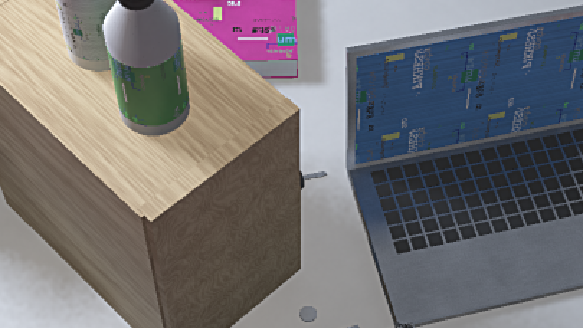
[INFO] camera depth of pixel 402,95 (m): 1.4
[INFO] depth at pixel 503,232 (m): 1.4
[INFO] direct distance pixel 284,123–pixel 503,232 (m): 0.4
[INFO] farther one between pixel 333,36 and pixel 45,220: pixel 333,36
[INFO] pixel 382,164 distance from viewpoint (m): 1.5
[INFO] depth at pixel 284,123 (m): 1.1
